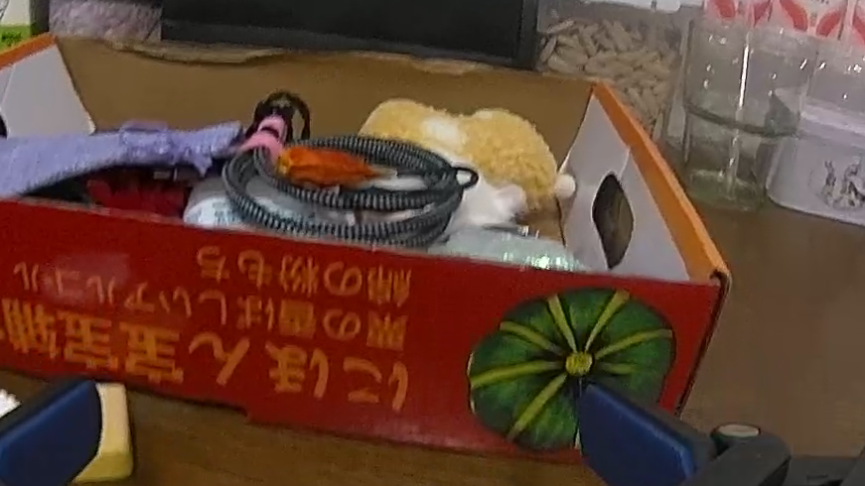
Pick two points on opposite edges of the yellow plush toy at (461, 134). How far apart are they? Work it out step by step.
True size: about 10.5 cm
Opposite edges: (388, 100), (575, 187)
Apparent size = sqrt((575 - 388)^2 + (187 - 100)^2) = 206 px
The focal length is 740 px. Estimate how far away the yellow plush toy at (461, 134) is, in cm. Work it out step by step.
Distance from the camera = focal length * true size / apparent size = 740 * 10.5 / 206 = 37.7 cm
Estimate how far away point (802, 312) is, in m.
0.313
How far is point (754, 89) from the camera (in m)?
0.438
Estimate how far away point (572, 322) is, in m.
0.197
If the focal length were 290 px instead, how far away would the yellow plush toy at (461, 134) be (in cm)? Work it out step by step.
Distance from the camera = focal length * true size / apparent size = 290 * 10.5 / 206 = 14.8 cm
